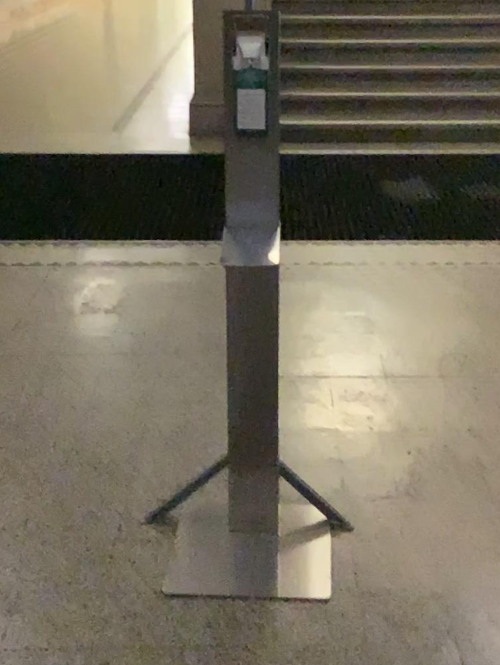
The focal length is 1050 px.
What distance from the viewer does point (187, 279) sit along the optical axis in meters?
4.66

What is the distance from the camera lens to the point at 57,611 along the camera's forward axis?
252 centimetres

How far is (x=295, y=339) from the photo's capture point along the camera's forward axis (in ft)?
13.2

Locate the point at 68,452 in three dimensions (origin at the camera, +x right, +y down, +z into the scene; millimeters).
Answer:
(-543, 355, 3223)

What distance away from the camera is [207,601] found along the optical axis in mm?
2541

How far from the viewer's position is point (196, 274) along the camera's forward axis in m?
4.71

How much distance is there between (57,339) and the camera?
4037 mm

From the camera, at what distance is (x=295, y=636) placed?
2.42 meters

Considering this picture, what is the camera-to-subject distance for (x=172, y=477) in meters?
3.09

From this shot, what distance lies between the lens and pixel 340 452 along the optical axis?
3.21 meters
